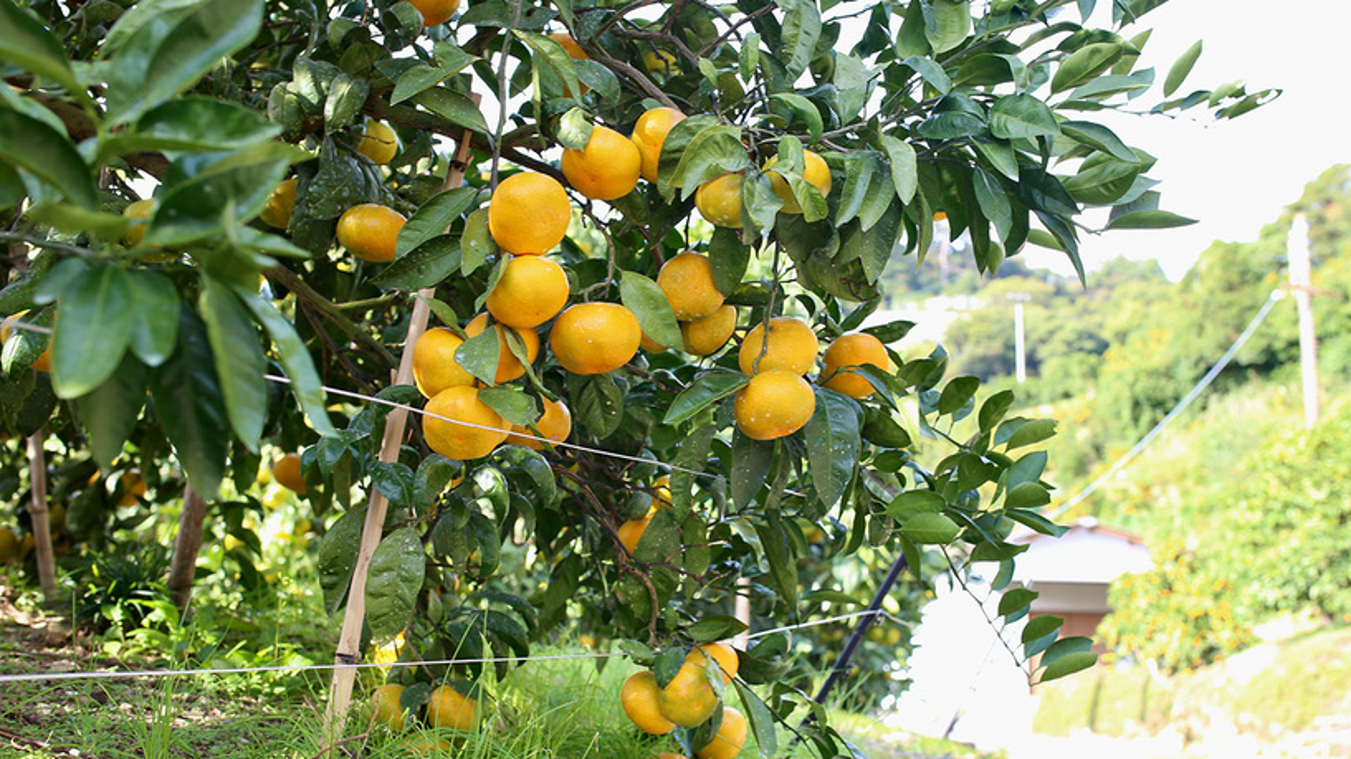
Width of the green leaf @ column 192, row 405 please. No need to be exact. 4 cm
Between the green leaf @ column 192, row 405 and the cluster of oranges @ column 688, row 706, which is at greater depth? the cluster of oranges
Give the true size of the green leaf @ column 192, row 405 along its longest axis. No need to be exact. 11 cm
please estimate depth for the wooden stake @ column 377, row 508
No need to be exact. 120 cm
